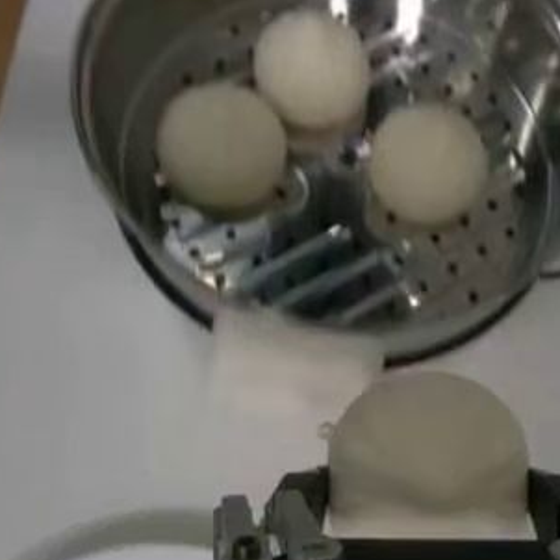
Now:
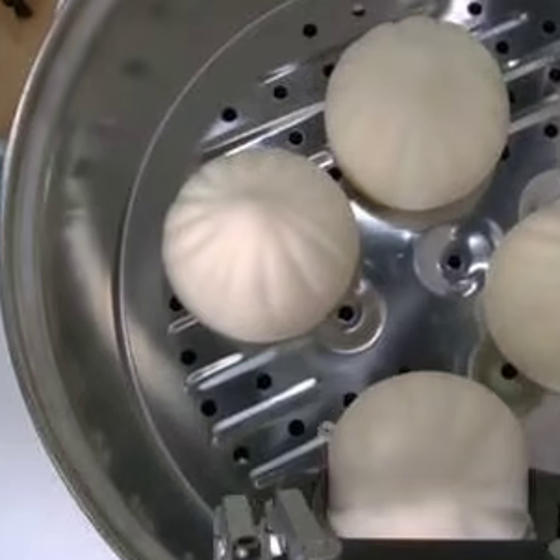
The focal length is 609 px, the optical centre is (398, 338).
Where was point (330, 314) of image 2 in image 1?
[271, 193]
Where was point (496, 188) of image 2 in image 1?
[368, 115]
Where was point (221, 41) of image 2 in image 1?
[178, 35]
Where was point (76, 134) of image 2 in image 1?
[103, 69]
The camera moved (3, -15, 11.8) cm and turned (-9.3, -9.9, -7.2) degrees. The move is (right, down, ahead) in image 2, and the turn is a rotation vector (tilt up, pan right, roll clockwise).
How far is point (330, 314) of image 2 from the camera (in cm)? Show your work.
Same point in image 1: (271, 193)
Lens distortion: small
With the camera's turn undone = (271, 193) rotated by (9.3, 9.9, 7.2) degrees = (400, 78)
Disparity in y = 78 − 314 = -236 px
Pixels from centre = 78 − 338 = -260 px
Depth = (focal length × move down − pixels from centre × move ahead) / disparity = (609 × (-15) − (-260) × 11.8) / (-236) = (-9135 − (-3068)) / (-236) = -6067 / (-236) = 25.7 cm
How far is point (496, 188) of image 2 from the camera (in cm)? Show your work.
Same point in image 1: (368, 115)
Lens distortion: small
With the camera's turn undone = (368, 115) rotated by (9.3, 9.9, 7.2) degrees = (513, -4)
Disparity in y = -4 − 188 = -192 px
Pixels from centre = -4 − 338 = -342 px
Depth = (focal length × move down − pixels from centre × move ahead) / disparity = (609 × (-15) − (-342) × 11.8) / (-192) = (-9135 − (-4035.6)) / (-192) = -5099.4 / (-192) = 26.6 cm
